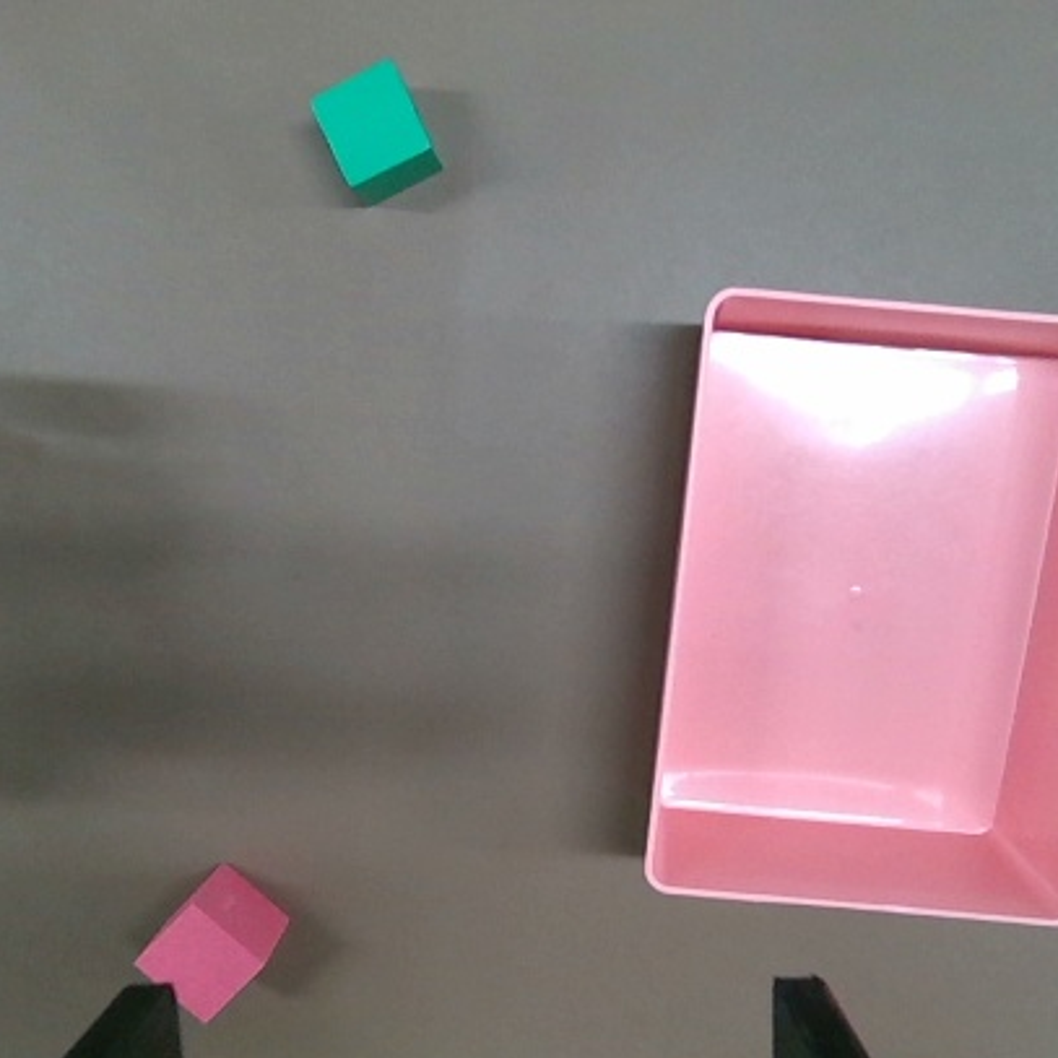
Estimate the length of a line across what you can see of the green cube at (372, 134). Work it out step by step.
Real size ≈ 5.0 cm
Edges: (332, 154), (419, 113)
Apparent size = sqrt((419 - 332)^2 + (154 - 113)^2) = 96 px
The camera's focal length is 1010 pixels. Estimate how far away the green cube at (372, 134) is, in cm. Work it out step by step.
Distance from the camera = focal length * real size / apparent size = 1010 * 5.0 / 96 = 52.6 cm
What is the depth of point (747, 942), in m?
0.67
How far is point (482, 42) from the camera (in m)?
0.56
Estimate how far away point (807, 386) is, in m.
0.59
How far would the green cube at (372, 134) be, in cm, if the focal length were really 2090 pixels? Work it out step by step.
Distance from the camera = focal length * real size / apparent size = 2090 * 5.0 / 96 = 108.9 cm
